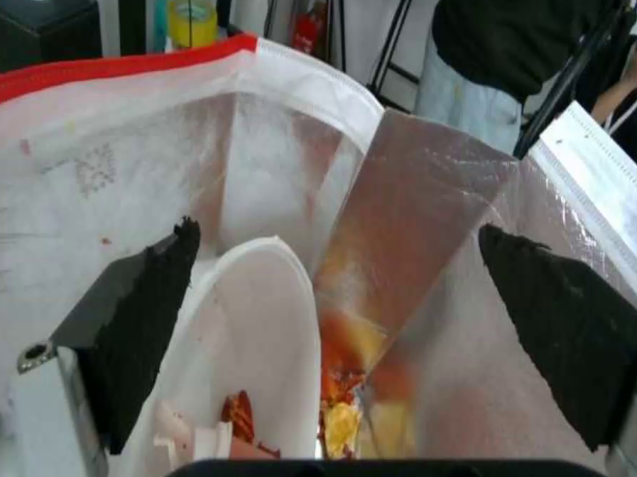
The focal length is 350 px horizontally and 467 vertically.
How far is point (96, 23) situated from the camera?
55.5cm

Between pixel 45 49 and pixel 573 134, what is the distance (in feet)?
2.040

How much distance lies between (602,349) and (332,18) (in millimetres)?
2498

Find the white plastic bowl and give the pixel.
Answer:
[257,348]

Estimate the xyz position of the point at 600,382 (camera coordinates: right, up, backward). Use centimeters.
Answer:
(6.5, -2.5, -8.0)

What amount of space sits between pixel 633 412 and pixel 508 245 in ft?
0.147

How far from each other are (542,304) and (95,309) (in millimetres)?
114

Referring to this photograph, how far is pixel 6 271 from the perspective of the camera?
0.518ft

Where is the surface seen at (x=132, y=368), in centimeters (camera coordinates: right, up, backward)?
(-4.4, -2.3, -8.2)

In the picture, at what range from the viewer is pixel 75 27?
1.698 feet

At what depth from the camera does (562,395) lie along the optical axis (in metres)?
0.091

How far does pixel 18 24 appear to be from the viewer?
1.539 feet

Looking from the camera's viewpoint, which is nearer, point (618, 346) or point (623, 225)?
point (618, 346)

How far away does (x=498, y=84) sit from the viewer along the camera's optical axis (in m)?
0.855

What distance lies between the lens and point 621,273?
0.183m

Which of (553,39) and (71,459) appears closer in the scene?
(71,459)

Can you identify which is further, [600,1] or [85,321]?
[600,1]

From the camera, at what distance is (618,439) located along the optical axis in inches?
3.07
